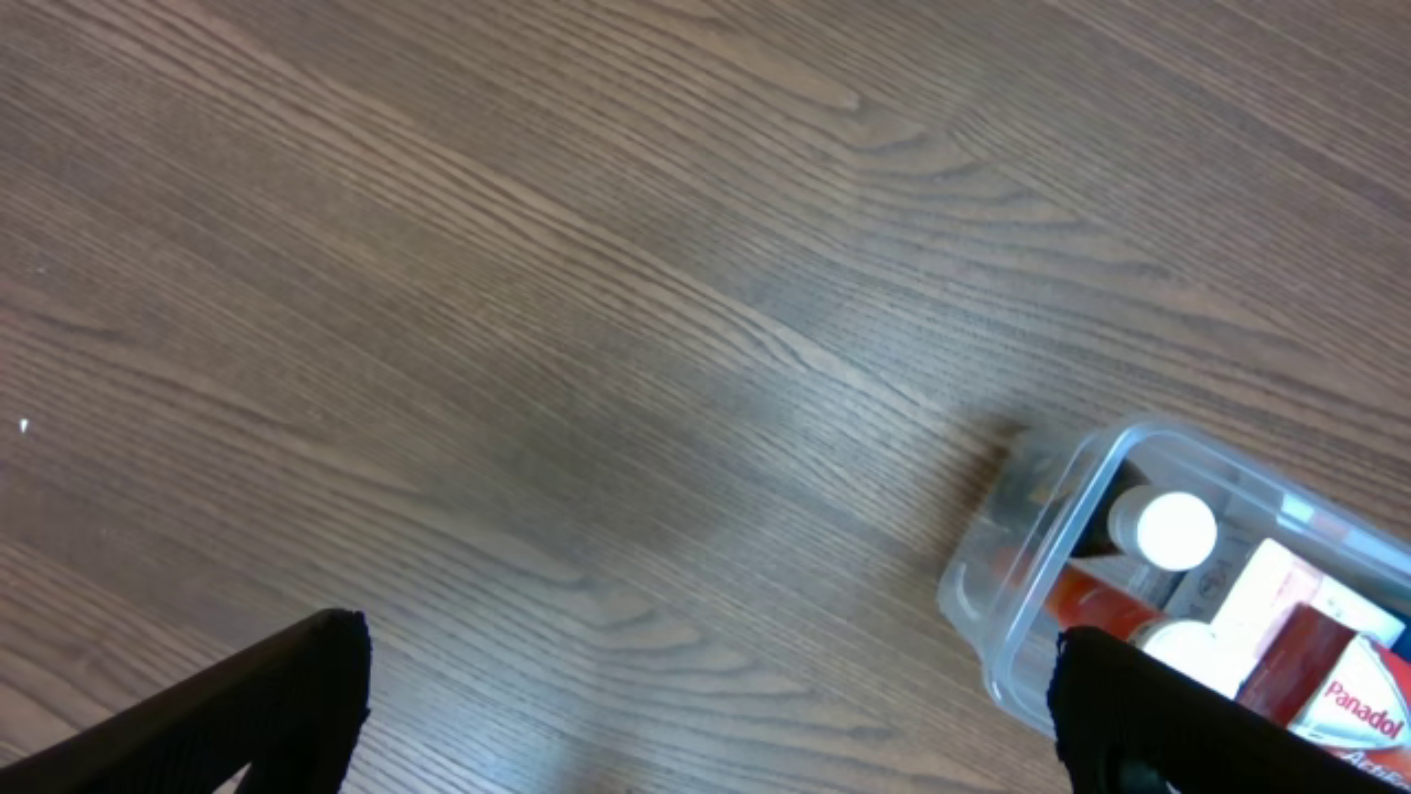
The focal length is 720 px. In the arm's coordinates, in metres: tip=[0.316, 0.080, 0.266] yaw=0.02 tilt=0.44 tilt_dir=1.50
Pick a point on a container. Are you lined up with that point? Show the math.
Container: at (1046, 519)
Going straight down, the gripper lands at: (682, 454)
Error right in the picture ≈ 0.151 m
Error up in the picture ≈ -0.019 m
Picture right, in the arm's axes = (cos(yaw), sin(yaw)) = (cos(0.02), sin(0.02)) = (1.000, 0.020)
Picture up, in the arm's axes = (-sin(yaw), cos(yaw)) = (-0.020, 1.000)
Move = error right × picture right + error up × picture up = 0.151 × (1.000, 0.020) + (-0.019) × (-0.020, 1.000) = (0.151, -0.016) m
New position = tip + move = (0.316, 0.080) + (0.151, -0.016) = (0.467, 0.064) m
Distance to move = √(0.151² + (-0.016)²) = 0.152 m
Lined up (within 0.02 m)? 0.152 ≥ 0.02, so no
